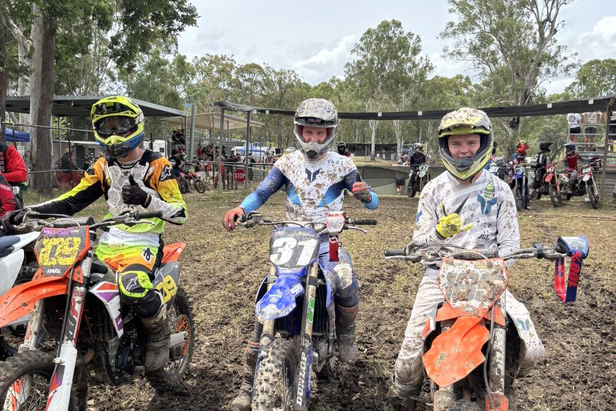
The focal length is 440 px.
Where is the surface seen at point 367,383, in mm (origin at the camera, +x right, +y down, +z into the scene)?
(486, 1467, 3633)

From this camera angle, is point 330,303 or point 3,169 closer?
point 330,303

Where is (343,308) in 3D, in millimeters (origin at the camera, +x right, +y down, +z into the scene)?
(259, 761, 3264)

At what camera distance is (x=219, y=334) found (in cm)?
450

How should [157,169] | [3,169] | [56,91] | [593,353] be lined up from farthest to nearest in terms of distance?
1. [56,91]
2. [3,169]
3. [593,353]
4. [157,169]

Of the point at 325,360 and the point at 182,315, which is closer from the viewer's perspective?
the point at 325,360

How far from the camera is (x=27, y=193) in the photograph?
46.3 ft

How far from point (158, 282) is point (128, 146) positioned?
3.28 feet

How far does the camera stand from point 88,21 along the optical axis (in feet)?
48.4

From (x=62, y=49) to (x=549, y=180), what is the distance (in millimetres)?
19597

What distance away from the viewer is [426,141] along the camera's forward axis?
7206 cm

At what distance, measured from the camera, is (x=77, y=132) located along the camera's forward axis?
42.2 metres

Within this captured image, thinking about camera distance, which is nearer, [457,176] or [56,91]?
[457,176]

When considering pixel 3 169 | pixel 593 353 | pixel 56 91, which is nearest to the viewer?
pixel 593 353

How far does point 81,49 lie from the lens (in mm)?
18719

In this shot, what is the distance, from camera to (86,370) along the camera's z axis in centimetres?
285

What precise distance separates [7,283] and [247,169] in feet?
50.0

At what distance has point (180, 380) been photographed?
11.5ft

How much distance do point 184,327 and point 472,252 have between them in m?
2.51

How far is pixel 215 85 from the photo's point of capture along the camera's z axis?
159ft

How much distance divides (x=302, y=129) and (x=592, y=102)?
13.2 metres

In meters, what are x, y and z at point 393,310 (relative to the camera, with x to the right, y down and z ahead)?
(1.00, 1.23, 5.16)

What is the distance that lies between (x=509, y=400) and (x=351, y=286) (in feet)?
3.91
